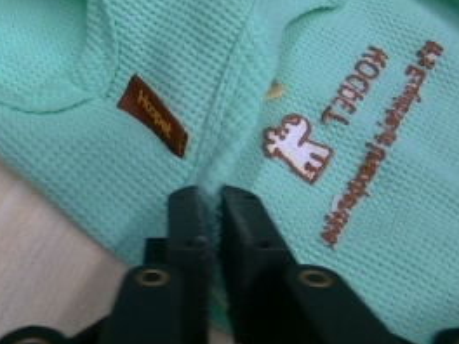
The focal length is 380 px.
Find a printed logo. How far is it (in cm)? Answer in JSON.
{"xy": [296, 146], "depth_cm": 11.8}
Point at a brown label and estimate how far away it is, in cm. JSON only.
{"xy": [153, 117], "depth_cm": 11.3}
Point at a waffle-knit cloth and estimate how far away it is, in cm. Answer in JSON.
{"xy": [332, 91], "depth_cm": 12.8}
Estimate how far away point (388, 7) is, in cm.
14.9
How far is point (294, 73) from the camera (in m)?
0.127
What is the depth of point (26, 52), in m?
0.121
